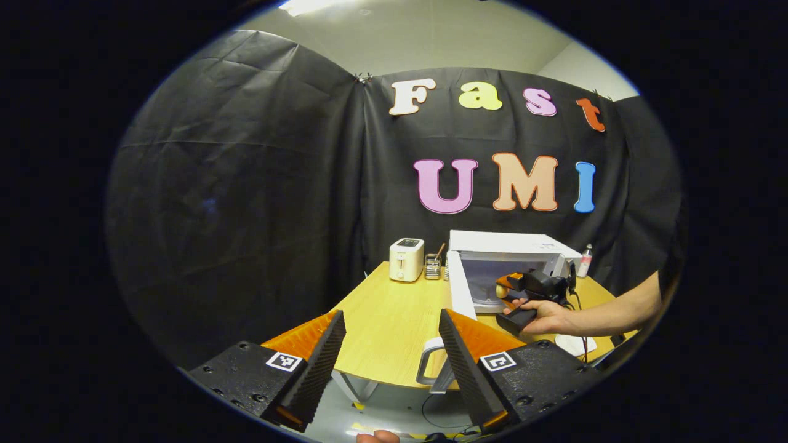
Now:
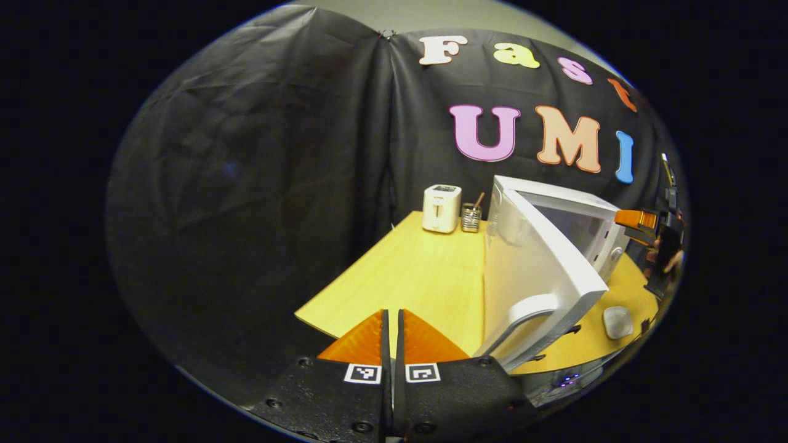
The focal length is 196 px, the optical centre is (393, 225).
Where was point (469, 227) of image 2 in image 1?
[431, 275]
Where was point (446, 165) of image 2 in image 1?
[411, 218]
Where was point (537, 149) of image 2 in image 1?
[493, 197]
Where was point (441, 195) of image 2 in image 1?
[403, 250]
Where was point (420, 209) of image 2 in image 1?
[388, 261]
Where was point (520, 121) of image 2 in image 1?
[478, 171]
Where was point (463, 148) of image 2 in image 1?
[426, 202]
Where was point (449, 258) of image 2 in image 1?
[410, 305]
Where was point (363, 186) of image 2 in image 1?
[337, 240]
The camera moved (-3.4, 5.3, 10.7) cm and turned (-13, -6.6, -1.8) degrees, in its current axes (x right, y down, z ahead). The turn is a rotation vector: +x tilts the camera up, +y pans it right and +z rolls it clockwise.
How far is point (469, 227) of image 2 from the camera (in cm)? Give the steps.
Match in image 1: (431, 275)
Lens distortion: too large to triangulate
Depth by eye ~ 68.3 cm
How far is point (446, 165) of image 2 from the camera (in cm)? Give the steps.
Match in image 1: (411, 218)
Lens distortion: too large to triangulate
Depth by eye ~ 82.8 cm
